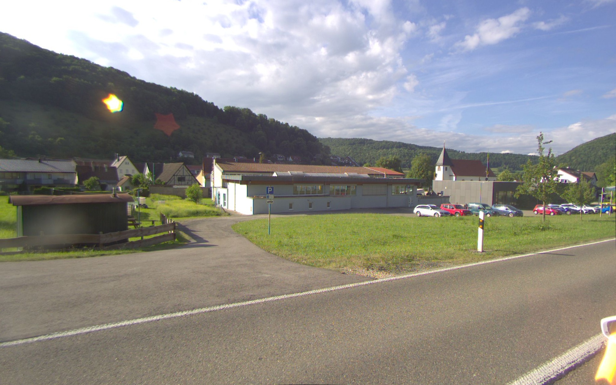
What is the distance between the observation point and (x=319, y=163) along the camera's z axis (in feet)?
250

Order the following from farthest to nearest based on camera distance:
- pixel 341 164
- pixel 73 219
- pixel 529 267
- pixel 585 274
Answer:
1. pixel 341 164
2. pixel 73 219
3. pixel 529 267
4. pixel 585 274

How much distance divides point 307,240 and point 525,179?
24.7 meters

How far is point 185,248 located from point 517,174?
29.0 metres

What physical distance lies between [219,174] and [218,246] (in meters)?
49.8

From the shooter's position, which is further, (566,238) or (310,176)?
(310,176)

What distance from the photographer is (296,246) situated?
36.9 ft

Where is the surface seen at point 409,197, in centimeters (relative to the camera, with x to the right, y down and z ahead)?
(1714, 39, 5471)

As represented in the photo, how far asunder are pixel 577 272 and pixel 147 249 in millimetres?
11880

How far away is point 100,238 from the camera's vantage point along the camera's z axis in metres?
11.4

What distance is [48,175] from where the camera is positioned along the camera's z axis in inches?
2954

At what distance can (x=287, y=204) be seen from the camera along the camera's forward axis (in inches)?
1692

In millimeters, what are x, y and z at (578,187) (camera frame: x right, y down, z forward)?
(27861, -686, 32761)

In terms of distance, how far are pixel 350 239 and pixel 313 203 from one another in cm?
3167

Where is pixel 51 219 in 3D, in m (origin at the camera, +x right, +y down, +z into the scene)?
(-9.28, 0.86, 11.34)

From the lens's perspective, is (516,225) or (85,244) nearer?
(85,244)

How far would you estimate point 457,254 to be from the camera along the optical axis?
7945 millimetres

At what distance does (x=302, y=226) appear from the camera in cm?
2167

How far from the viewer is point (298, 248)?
10603mm

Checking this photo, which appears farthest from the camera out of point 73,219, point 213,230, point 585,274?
point 213,230

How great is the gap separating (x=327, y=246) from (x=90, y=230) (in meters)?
9.18

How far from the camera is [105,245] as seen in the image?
38.2 feet

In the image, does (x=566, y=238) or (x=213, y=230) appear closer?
(x=566, y=238)
